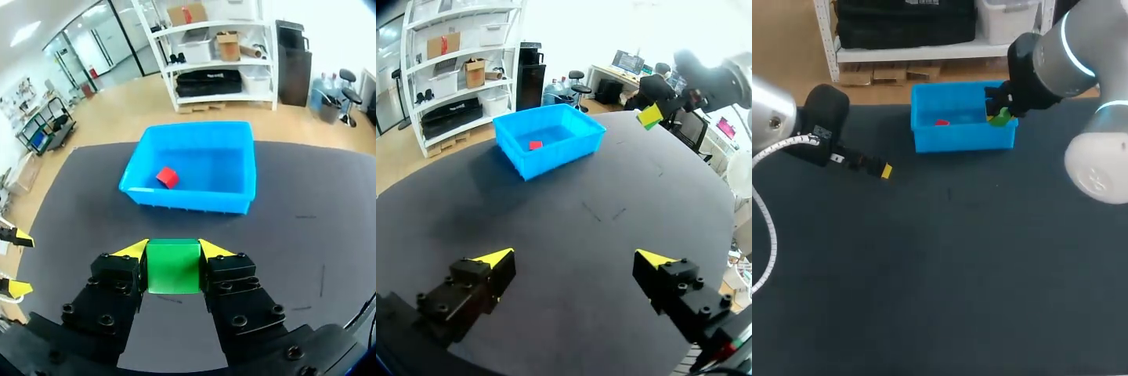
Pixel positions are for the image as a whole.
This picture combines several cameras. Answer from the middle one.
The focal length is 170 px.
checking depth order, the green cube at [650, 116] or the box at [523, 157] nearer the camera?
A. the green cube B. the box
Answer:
A
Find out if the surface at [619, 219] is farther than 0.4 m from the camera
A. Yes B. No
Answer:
B
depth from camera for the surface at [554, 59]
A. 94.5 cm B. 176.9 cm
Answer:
B
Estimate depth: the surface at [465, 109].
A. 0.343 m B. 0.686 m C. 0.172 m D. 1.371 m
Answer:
D
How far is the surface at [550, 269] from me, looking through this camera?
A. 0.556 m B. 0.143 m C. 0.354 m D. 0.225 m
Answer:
D
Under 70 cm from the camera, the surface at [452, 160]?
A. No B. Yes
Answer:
B
